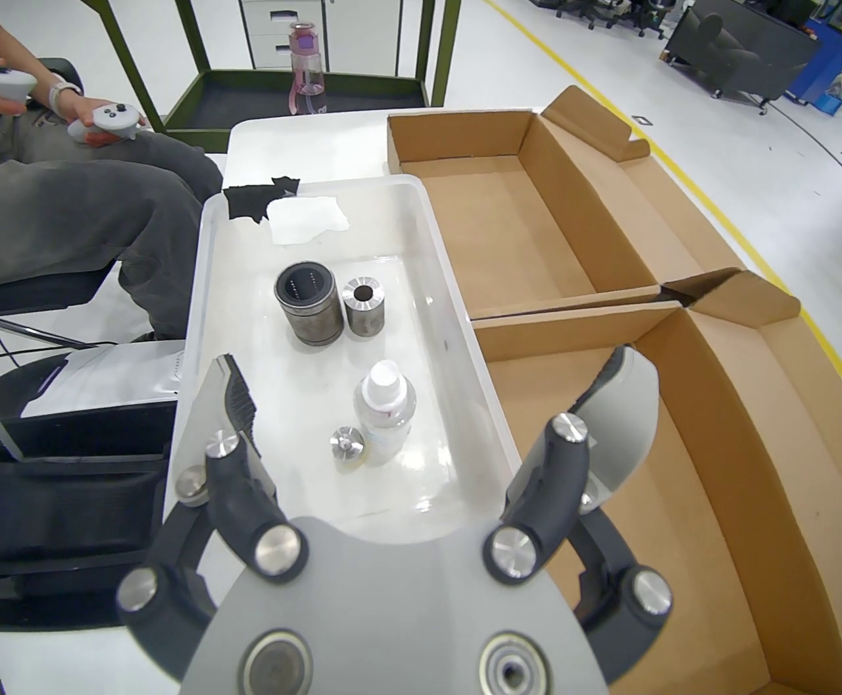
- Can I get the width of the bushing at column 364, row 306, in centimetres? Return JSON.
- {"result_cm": 3.5}
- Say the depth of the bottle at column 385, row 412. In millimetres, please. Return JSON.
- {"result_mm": 180}
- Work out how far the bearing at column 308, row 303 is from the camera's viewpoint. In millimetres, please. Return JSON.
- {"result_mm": 259}
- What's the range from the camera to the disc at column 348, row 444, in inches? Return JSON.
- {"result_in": 8.9}
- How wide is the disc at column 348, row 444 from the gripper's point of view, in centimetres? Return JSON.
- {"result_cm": 2.3}
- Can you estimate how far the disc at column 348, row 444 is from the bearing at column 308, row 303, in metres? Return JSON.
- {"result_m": 0.117}
